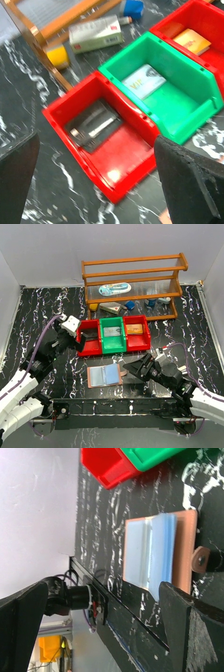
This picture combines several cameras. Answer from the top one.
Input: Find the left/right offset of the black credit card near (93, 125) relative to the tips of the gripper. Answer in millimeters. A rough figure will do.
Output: left 7 millimetres
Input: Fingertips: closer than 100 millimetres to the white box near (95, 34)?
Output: no
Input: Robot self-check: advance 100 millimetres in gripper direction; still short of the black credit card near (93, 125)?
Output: yes
